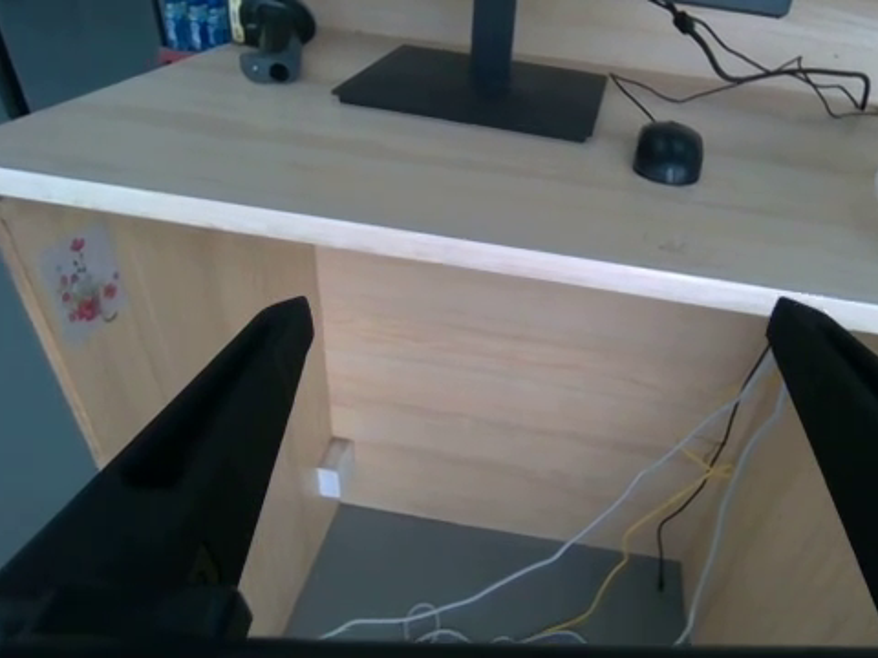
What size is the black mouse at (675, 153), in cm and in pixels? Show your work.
Real span ≈ 4.8 cm
Endpoints: (636, 146), (701, 159)
Span in pixels = √((701 - 636)² + (159 - 146)²) = 66 px
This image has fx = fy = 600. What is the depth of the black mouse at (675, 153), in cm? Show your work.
Distance from the camera = focal length × real span / span in pixels = 600 × 4.8 / 66 = 43.6 cm
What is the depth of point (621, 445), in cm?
101.5
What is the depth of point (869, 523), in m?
0.09
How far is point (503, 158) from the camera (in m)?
0.43
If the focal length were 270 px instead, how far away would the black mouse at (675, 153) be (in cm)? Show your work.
Distance from the camera = focal length × real span / span in pixels = 270 × 4.8 / 66 = 19.6 cm
